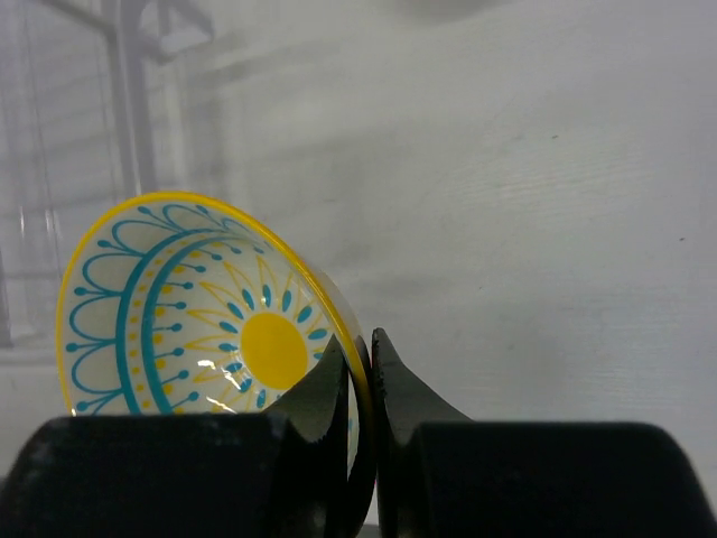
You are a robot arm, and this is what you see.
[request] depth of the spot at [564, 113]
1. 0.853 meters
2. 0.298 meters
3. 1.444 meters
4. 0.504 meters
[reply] 2
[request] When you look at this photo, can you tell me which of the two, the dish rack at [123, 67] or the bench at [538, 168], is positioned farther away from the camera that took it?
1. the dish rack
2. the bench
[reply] 1
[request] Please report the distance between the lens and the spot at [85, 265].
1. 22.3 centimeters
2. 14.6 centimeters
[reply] 2
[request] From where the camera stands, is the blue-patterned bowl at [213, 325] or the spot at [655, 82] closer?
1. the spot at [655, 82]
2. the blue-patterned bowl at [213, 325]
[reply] 2
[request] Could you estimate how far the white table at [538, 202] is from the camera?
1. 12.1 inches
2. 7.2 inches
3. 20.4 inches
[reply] 1
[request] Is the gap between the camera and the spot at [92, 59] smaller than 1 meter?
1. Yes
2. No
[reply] 1
